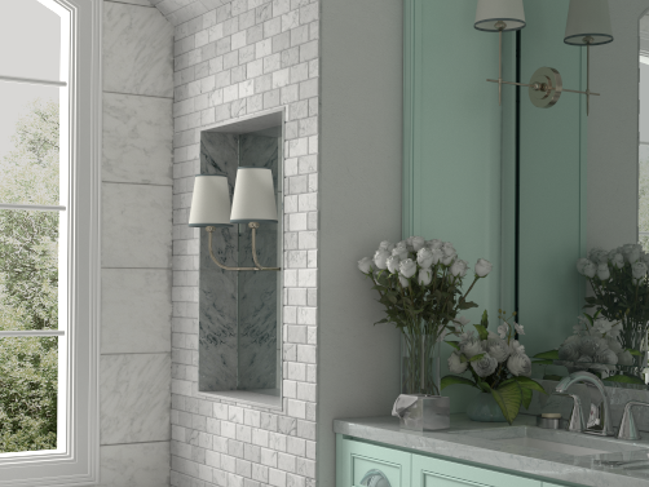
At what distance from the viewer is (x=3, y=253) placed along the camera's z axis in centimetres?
973

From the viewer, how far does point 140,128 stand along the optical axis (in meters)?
4.95

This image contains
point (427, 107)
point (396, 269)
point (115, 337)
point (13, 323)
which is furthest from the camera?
point (13, 323)

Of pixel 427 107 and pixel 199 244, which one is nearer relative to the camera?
pixel 427 107

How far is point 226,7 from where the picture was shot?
4.62 meters

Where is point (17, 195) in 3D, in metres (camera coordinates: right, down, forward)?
(-2.63, -0.41, 9.82)

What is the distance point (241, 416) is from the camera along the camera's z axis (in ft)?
14.5

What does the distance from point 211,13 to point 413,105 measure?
1.08 m

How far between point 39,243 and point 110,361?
17.5 ft

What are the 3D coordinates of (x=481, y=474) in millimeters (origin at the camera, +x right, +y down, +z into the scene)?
(458, 676, 3325)

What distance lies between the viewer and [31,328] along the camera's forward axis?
9.84 meters

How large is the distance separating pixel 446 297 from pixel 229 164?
1.36 metres

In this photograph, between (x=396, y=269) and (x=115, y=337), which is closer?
(x=396, y=269)

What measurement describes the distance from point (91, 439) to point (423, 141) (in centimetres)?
190

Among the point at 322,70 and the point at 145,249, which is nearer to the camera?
the point at 322,70

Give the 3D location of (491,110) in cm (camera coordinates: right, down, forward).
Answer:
(63, -50, 435)

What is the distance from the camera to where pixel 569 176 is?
13.4 ft

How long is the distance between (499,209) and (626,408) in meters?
1.06

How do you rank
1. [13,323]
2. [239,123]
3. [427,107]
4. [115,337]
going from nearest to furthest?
[427,107]
[239,123]
[115,337]
[13,323]

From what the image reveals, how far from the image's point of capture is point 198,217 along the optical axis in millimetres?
4545

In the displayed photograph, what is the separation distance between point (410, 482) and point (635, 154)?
131 cm

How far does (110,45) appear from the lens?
489 centimetres

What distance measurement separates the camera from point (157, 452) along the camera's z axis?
495cm
